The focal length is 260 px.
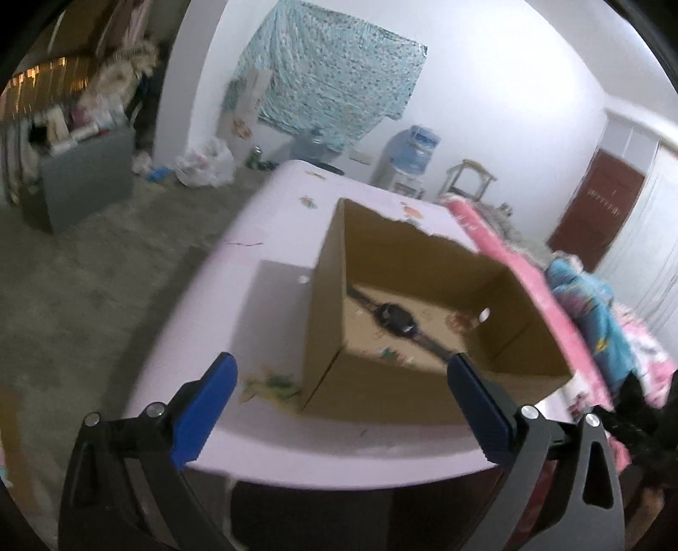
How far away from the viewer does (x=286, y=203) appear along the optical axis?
0.464 m

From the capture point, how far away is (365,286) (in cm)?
35.2

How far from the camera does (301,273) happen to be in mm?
331

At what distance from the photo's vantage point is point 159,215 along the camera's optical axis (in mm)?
1005

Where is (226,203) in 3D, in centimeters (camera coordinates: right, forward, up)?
(-61.3, 127.5, 46.3)

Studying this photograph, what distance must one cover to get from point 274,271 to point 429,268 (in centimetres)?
20.2

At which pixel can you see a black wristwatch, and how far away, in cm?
[392,317], 30.6 cm

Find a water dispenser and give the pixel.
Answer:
[411,156]

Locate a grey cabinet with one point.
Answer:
[85, 177]

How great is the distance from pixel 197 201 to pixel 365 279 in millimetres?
1243

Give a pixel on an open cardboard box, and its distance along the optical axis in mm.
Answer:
(382, 394), 170 mm

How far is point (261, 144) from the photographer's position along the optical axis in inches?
67.02

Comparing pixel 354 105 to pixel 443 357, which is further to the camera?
pixel 354 105

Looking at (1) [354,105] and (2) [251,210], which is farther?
(1) [354,105]

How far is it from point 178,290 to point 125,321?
22.3 centimetres

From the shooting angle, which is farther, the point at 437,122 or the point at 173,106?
the point at 437,122

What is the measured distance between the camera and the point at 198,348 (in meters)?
0.205

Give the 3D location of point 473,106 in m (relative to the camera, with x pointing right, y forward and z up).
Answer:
(1.057, 1.494, 1.438)

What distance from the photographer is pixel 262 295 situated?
28.1 centimetres

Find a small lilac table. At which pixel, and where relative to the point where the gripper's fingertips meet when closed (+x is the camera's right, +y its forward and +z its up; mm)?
(276,228), offset (-97, 257, 127)

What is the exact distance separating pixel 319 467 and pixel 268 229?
0.321 m

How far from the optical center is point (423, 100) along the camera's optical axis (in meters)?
1.513
